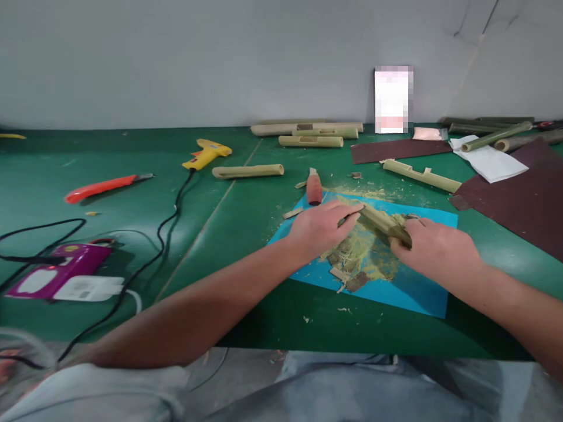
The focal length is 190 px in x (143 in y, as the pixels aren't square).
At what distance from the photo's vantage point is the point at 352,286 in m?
0.26

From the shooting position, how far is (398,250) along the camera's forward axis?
21.6 centimetres

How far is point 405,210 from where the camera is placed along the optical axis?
279mm

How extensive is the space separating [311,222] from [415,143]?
1.211 feet

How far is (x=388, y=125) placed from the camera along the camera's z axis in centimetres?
38.1

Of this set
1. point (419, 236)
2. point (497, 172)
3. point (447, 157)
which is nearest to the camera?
point (419, 236)

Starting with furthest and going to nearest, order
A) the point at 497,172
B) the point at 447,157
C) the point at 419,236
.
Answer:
the point at 447,157 → the point at 497,172 → the point at 419,236

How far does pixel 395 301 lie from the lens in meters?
0.22

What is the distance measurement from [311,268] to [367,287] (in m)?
0.09

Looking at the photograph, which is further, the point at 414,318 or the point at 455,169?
the point at 455,169

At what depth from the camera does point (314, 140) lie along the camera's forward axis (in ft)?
1.51

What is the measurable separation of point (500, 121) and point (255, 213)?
637mm

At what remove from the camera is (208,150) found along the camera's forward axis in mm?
570

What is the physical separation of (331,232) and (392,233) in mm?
96

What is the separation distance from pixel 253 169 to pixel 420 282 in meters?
0.42

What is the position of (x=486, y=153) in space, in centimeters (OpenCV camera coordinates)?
(40.8, -16.8, 25.9)

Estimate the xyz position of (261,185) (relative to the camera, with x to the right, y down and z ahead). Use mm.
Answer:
(-38, -74, 465)

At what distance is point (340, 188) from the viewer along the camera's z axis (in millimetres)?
370

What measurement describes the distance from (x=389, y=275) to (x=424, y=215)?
0.15 metres

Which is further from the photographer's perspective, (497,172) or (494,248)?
(497,172)

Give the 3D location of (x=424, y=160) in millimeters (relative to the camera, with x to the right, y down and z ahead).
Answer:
(290, -152, 326)

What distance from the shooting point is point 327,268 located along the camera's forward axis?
289 mm
